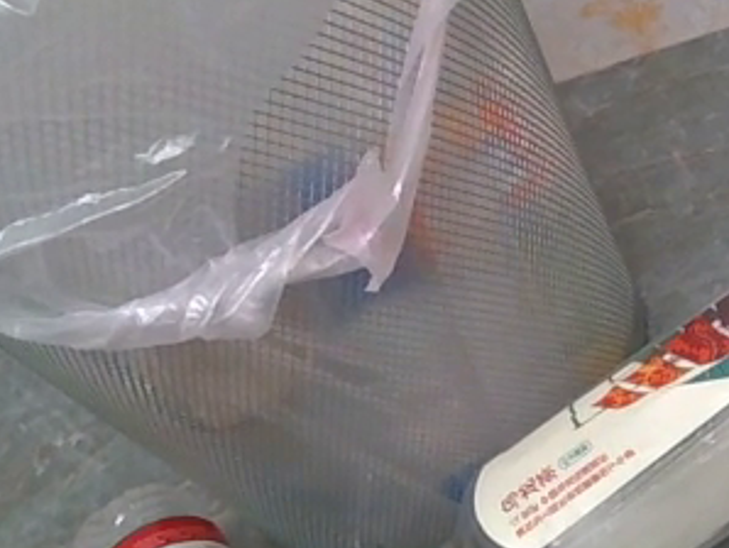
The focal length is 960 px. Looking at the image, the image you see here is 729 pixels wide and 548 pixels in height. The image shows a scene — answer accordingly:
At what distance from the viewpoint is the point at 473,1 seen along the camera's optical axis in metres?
0.294

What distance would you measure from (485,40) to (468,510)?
0.158 meters

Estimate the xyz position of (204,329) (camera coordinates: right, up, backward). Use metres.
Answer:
(-0.041, -0.015, -0.261)

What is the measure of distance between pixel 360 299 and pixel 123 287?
6.8 centimetres

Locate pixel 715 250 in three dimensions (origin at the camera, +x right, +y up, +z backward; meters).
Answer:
(0.163, 0.011, -0.428)

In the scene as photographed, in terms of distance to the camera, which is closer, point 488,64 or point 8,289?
point 8,289

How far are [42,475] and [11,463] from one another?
39 mm

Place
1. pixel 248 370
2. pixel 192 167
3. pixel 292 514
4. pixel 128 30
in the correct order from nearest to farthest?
pixel 128 30, pixel 192 167, pixel 248 370, pixel 292 514

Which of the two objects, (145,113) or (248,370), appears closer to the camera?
(145,113)

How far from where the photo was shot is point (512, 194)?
32.4cm

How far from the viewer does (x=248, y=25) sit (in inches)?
8.83

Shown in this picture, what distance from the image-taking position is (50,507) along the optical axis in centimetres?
57.1

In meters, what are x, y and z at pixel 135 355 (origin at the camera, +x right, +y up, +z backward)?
(-0.067, -0.024, -0.296)

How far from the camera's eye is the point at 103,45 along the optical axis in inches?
8.60

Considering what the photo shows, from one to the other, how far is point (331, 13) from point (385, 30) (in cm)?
2.1

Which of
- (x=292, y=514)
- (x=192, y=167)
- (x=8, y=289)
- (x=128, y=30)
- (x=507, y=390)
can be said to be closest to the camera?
(x=128, y=30)

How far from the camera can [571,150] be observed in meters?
0.369

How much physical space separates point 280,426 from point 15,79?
0.469 ft

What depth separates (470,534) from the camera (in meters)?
0.322

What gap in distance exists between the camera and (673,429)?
0.970 ft

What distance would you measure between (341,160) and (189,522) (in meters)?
0.228

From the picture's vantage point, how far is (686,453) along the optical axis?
293 mm

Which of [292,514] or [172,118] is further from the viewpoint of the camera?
[292,514]
